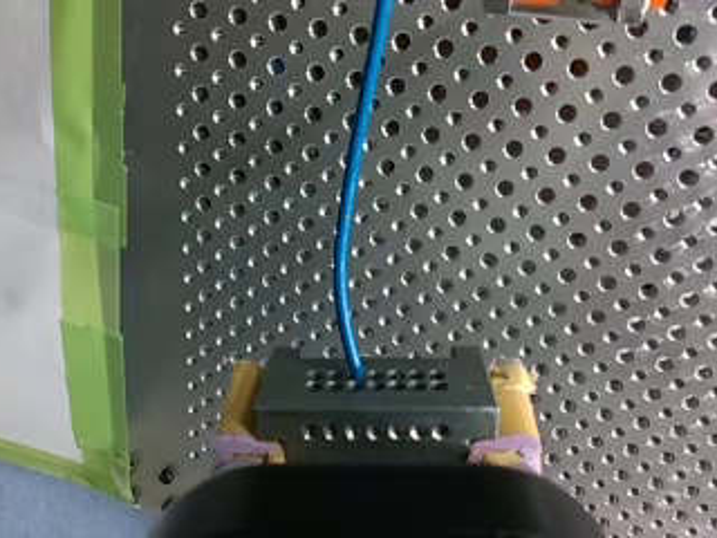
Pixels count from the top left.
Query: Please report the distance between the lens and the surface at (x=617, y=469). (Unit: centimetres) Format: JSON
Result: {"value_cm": 39}
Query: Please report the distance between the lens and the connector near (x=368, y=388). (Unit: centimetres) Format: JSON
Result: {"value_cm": 12}
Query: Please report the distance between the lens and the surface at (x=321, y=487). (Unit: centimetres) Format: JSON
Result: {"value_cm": 8}
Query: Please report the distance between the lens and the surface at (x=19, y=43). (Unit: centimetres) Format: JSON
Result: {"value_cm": 37}
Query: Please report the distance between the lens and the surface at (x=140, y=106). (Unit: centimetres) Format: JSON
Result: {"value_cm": 36}
